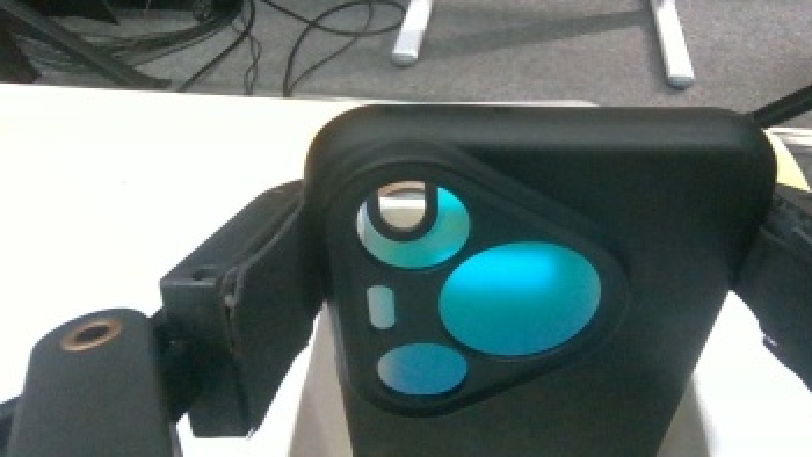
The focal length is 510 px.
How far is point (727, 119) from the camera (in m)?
0.08
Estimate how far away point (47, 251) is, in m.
0.25
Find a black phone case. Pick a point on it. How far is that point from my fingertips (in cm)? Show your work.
Where the fingertips would meet: pixel (519, 206), depth ≈ 11.2 cm
Black phone case: pixel (534, 272), depth ≈ 8.5 cm
Ahead = object depth - fingertip depth = 8.5 - 11.2 = -2.7 cm
Right of the fingertips ≈ 0.1 cm
Down from the fingertips ≈ 1.0 cm
Straight-line distance = √(ahead² + right² + down²) = √((-2.7)² + 0.1² + 1.0²) = 2.9 cm
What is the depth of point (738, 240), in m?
0.09
